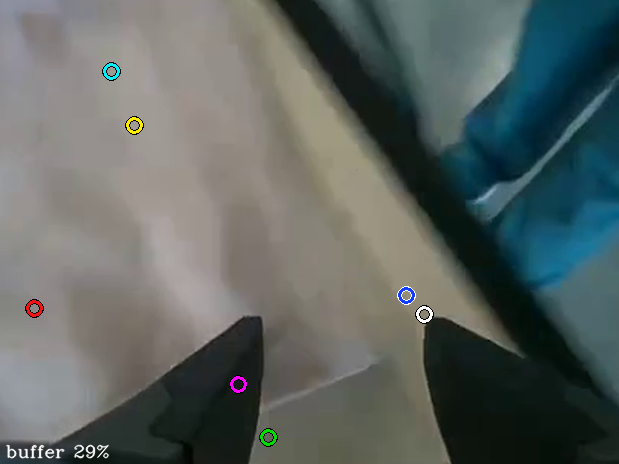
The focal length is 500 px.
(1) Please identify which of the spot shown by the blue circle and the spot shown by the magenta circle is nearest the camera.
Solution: the spot shown by the magenta circle
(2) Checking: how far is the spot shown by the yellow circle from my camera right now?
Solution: 4.9 inches
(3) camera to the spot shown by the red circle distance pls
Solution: 4.0 inches
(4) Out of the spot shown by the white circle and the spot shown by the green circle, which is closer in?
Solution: the spot shown by the green circle
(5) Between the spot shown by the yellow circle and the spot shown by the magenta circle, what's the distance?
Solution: 3.0 inches
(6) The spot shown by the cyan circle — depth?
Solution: 5.0 inches
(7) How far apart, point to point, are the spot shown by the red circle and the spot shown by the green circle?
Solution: 2.2 inches
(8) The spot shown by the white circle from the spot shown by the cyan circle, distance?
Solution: 4.0 inches
